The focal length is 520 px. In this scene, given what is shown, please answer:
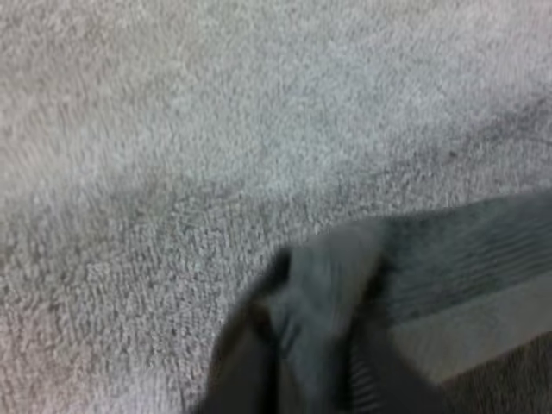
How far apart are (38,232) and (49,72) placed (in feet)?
0.157

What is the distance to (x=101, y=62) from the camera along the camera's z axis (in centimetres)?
16.3

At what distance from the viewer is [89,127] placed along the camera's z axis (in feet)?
0.525

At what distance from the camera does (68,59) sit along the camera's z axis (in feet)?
0.527

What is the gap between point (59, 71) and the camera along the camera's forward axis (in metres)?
0.159

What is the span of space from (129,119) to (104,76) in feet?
0.049

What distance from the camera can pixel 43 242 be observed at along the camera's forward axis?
0.502ft

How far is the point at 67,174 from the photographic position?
15.7 cm

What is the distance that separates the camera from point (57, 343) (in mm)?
152

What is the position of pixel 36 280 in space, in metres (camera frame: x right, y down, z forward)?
(-0.072, 0.018, 0.151)

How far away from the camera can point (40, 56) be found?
15.8cm

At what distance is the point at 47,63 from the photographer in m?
0.159

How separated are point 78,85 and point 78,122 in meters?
0.012

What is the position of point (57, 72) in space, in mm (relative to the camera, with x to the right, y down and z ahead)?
(-69, -43, 159)

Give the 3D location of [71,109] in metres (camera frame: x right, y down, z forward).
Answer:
(-0.065, -0.032, 0.159)
